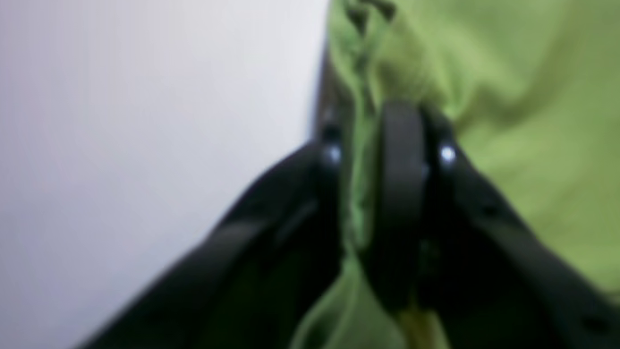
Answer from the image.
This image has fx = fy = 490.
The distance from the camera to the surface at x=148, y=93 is 7 in.
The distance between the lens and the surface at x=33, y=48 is 7 in.
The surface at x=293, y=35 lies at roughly 7 in from the camera.
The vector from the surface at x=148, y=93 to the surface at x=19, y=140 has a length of 2 in.
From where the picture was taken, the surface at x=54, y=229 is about 7 in away.
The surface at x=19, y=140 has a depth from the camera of 7 in.
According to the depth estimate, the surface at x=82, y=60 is 7 in from the camera.
